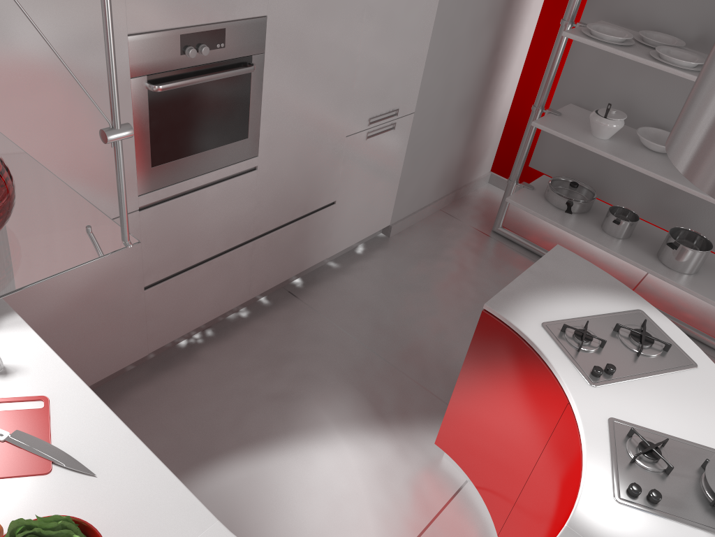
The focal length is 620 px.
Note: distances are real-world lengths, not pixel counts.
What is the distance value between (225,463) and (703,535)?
1.71 meters

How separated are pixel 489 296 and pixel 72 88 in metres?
2.56

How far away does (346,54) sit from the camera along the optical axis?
112 inches

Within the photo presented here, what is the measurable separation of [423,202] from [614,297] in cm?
203

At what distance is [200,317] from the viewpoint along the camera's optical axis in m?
2.96

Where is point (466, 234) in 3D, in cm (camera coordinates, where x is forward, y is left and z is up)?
(423, -74, 23)

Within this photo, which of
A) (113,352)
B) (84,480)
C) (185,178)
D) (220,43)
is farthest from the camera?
(113,352)

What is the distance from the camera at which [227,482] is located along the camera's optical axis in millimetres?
2456

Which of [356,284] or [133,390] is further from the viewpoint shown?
[356,284]

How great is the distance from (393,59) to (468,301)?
4.69ft

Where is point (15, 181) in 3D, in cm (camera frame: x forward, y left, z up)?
(101, 56, 14)

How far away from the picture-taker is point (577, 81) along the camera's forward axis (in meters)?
3.88

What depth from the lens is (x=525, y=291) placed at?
2.28 m

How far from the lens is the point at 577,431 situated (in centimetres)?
181

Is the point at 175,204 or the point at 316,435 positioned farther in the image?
the point at 316,435

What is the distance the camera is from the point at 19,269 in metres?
0.84

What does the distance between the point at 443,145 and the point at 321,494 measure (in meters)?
2.41

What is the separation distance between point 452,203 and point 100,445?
344 centimetres

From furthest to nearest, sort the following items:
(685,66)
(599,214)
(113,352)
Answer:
(599,214)
(685,66)
(113,352)

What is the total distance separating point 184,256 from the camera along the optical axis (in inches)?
105

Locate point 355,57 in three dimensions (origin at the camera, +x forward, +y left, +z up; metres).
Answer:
(2.90, 0.01, 0.98)

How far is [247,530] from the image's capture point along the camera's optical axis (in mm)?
2310
